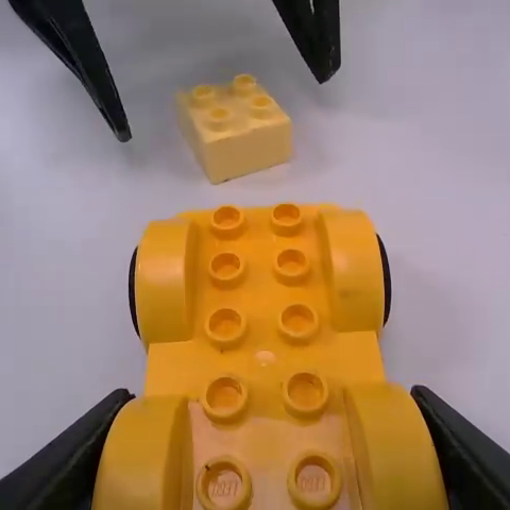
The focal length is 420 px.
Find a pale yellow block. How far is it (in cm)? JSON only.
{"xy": [237, 139], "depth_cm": 14.4}
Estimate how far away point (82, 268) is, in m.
0.132
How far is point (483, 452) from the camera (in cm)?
6.3
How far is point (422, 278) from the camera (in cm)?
12.6
